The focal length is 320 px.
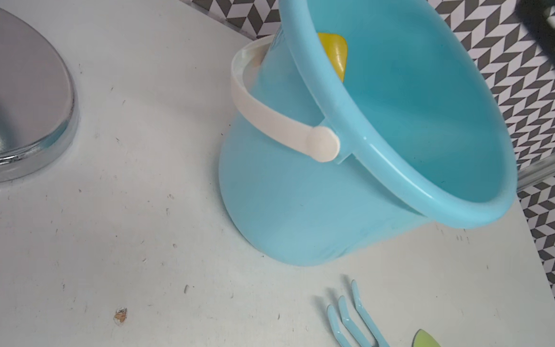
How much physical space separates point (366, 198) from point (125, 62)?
27.3cm

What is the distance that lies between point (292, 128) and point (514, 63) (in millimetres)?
577

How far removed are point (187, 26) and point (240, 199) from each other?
0.250m

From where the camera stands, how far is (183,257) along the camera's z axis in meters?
0.265

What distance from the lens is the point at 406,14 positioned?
32.2cm

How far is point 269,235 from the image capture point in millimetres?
275

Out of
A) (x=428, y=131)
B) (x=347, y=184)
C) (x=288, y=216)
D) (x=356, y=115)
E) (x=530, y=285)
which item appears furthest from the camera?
(x=530, y=285)

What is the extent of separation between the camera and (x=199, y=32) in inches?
16.48

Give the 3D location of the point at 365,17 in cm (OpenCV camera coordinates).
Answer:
(7.6, -12.9, 32.5)

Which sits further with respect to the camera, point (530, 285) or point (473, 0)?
point (530, 285)

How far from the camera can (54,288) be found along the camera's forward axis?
0.198 meters

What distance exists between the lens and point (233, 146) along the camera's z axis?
0.266 m

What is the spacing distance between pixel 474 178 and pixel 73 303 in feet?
1.057

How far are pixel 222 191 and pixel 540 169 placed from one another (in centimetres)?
83.3

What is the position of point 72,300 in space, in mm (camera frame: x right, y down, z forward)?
(-146, 85, 201)

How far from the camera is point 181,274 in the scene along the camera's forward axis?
0.844 feet

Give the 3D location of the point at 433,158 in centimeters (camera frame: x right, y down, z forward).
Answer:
(14.0, -1.0, 32.2)

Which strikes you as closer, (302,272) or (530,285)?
(302,272)

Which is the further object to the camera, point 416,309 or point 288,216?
point 416,309

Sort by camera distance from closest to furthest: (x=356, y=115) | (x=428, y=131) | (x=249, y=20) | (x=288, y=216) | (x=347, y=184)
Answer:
(x=356, y=115) < (x=347, y=184) < (x=288, y=216) < (x=428, y=131) < (x=249, y=20)

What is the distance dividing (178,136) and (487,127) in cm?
27.2

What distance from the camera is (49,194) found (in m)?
0.225

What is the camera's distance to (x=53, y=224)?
217mm
